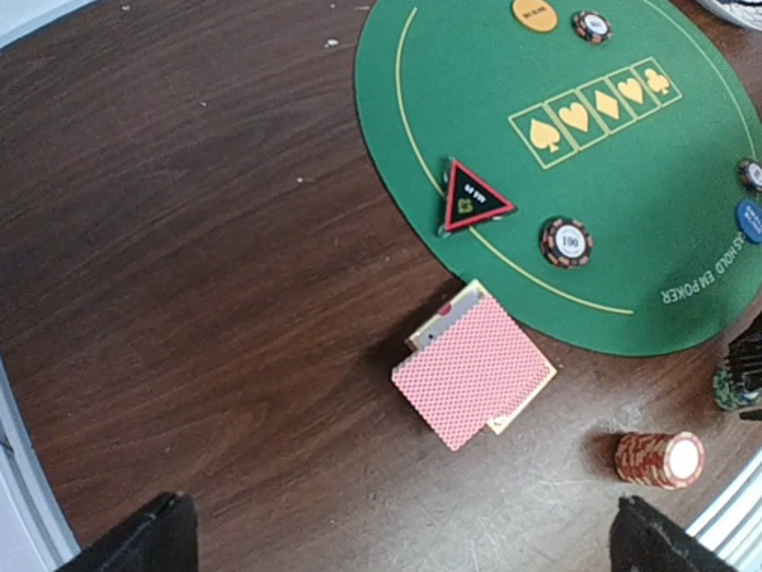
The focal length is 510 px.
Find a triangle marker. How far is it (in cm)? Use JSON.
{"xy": [474, 196], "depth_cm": 38.5}
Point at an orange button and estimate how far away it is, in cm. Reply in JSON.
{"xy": [536, 12], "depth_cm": 47.0}
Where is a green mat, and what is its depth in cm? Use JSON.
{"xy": [608, 178], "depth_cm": 42.4}
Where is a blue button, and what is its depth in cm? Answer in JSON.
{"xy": [753, 219], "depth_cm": 44.1}
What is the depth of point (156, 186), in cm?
36.1
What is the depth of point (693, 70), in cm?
49.5
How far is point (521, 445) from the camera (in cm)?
34.9
